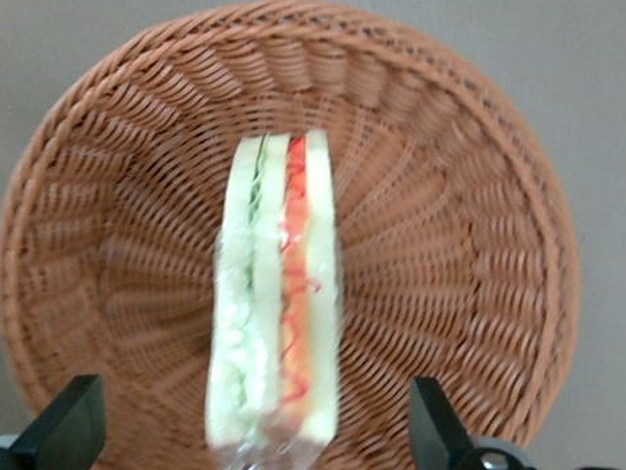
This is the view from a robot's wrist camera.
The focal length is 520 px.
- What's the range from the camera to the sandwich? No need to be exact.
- 215 mm
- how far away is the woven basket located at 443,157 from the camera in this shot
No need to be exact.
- 280 mm
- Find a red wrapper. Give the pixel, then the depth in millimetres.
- This photo doesn't show any red wrapper.
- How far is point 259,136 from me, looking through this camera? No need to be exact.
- 284 mm
